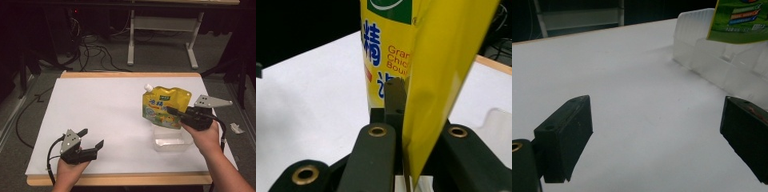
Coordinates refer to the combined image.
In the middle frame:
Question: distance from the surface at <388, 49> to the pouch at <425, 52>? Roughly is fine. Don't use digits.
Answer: Eight centimetres

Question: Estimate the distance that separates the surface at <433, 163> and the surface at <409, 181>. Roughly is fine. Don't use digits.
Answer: One centimetre

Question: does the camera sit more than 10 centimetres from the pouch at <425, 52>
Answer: No

